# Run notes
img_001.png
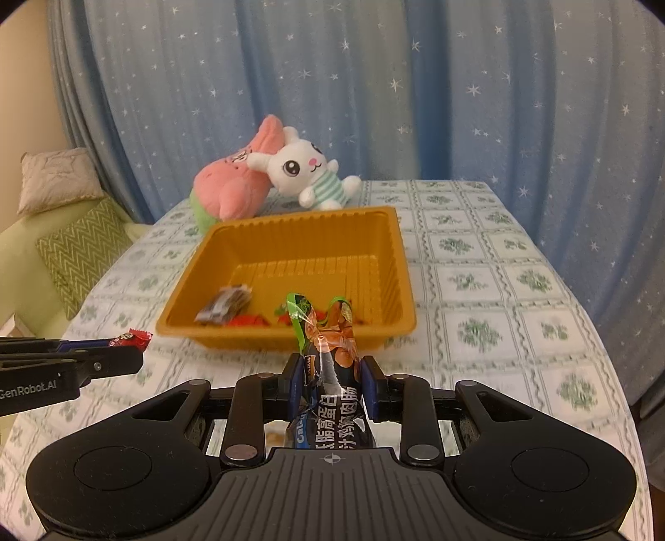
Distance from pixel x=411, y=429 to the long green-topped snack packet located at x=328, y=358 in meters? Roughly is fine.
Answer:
0.07 m
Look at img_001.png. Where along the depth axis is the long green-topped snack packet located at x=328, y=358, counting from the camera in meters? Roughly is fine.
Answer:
0.13 m
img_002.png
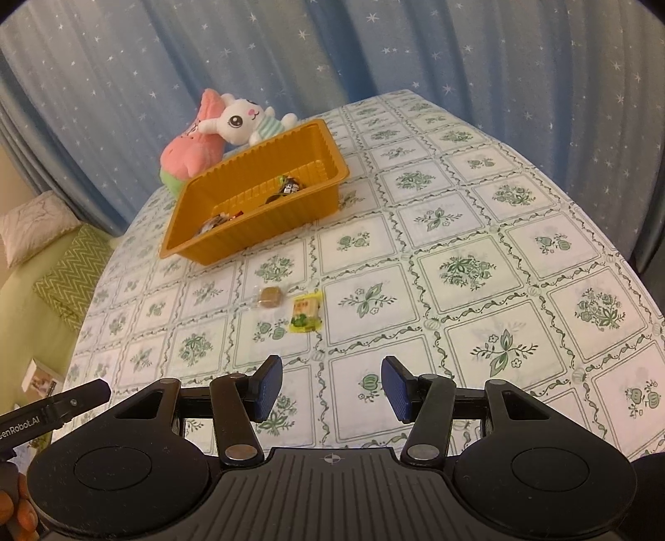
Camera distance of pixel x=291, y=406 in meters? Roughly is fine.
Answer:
0.25 m
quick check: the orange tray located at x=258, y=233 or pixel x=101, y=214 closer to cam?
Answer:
The orange tray located at x=258, y=233
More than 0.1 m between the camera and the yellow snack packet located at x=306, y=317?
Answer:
Yes
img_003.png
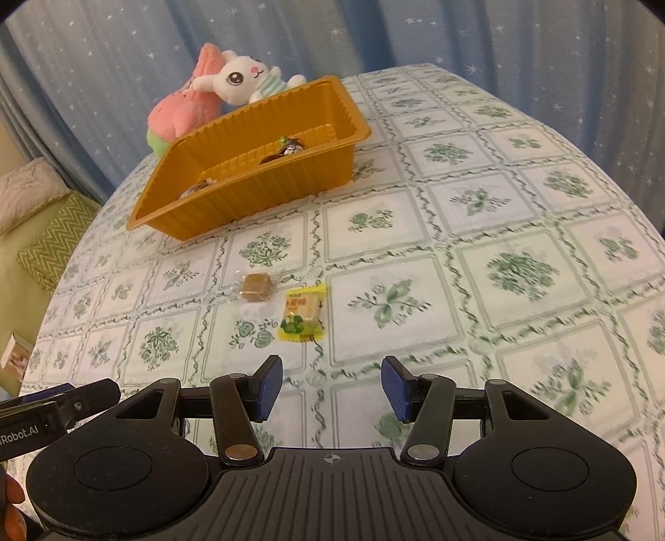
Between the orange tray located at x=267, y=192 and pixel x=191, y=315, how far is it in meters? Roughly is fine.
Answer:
0.14 m
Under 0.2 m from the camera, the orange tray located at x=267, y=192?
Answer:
No
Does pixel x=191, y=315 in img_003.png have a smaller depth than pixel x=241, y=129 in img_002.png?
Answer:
Yes
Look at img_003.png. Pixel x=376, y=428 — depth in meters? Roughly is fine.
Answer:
0.16 m
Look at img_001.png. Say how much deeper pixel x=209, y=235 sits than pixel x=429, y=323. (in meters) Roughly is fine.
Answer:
0.08 m
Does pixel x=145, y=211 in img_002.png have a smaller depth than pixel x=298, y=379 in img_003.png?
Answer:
No
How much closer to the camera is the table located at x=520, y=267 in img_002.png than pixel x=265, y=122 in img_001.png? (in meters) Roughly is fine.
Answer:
0.25 m
